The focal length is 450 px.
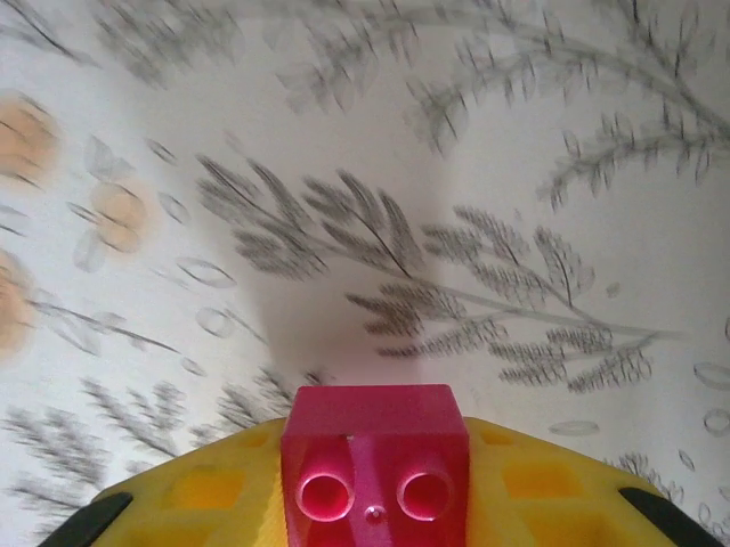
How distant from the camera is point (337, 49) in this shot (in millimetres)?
90

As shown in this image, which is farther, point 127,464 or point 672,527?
point 127,464

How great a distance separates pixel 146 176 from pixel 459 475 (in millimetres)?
84

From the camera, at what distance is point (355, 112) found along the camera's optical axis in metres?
0.092

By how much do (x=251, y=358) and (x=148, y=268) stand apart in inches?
1.17

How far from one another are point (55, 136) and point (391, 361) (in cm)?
8.6

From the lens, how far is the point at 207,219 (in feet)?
0.311

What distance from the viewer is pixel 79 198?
0.094 metres

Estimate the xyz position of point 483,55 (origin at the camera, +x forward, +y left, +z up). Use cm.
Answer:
(9.0, -2.3, 4.4)

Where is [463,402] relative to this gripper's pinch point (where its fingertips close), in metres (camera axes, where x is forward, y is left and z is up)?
(0.008, -0.020, 0.006)

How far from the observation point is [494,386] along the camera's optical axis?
0.100 metres

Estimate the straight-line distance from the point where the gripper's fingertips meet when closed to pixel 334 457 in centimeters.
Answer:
2.3

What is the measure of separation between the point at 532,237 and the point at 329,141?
0.156ft

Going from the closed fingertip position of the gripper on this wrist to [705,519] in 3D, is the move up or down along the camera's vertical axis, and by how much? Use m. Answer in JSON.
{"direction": "down", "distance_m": 0.023}

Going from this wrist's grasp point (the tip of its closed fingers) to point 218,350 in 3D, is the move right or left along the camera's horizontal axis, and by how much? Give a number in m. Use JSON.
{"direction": "left", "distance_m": 0.035}

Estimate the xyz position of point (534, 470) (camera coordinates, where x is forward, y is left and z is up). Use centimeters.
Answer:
(7.1, -2.7, -3.2)

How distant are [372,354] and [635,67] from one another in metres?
0.082

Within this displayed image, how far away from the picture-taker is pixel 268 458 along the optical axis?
0.239 feet

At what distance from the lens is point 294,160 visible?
3.66 inches

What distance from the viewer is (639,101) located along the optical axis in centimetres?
9.2

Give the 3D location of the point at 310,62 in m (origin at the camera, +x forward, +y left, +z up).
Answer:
(0.090, 0.012, 0.043)

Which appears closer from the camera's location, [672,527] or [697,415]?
[672,527]

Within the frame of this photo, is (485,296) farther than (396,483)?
Yes

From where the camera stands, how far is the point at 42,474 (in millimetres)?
103
